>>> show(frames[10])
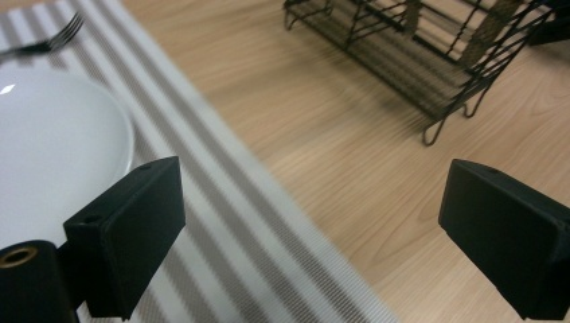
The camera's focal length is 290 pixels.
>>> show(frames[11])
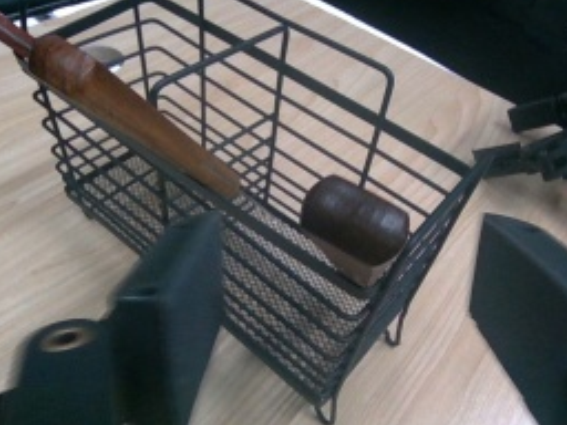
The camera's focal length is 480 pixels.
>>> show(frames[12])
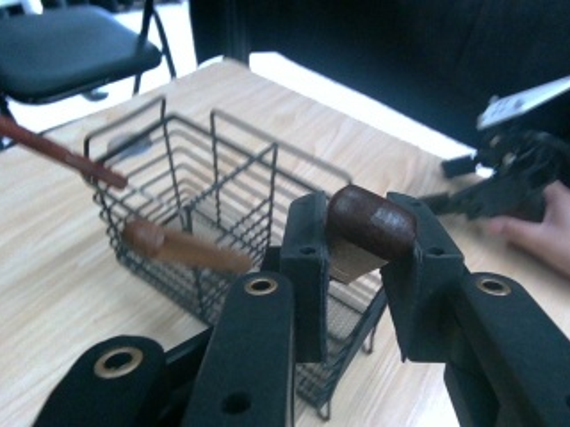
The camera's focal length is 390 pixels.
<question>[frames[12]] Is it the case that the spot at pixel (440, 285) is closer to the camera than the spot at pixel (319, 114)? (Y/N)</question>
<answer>Y</answer>
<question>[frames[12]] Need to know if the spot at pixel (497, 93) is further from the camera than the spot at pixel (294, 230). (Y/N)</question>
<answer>Y</answer>
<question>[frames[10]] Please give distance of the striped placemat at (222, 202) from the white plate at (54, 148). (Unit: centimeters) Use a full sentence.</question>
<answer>The real-world distance between the striped placemat at (222, 202) and the white plate at (54, 148) is approximately 13.3 centimetres.</answer>
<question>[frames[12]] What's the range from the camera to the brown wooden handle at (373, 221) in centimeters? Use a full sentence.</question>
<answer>Relative to the camera, the brown wooden handle at (373, 221) sits at a depth of 8.0 centimetres.</answer>
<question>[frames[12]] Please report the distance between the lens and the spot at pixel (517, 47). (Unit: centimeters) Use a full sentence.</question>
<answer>The depth of the spot at pixel (517, 47) is 102.7 centimetres.</answer>
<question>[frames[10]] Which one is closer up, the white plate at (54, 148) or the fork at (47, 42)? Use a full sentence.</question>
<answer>From the camera's viewpoint, the closer of the white plate at (54, 148) and the fork at (47, 42) is the white plate.</answer>
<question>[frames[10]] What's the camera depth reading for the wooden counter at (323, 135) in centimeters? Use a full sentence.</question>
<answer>From the lens, the wooden counter at (323, 135) is about 24.9 centimetres away.</answer>
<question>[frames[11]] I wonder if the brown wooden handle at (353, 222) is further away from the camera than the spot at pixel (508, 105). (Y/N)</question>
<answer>N</answer>
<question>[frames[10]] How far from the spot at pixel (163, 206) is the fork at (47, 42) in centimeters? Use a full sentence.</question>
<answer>distance from the fork at (47, 42) to the spot at pixel (163, 206) is roughly 30.6 centimetres</answer>
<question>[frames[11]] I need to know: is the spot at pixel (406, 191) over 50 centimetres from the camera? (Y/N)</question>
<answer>N</answer>
